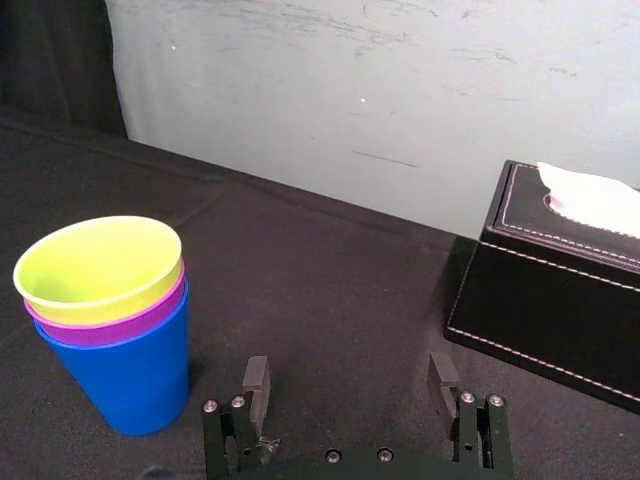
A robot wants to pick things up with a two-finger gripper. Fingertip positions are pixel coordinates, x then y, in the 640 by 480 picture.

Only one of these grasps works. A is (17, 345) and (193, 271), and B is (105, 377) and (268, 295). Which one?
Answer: A

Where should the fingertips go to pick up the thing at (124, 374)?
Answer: [[6, 336], [205, 275]]

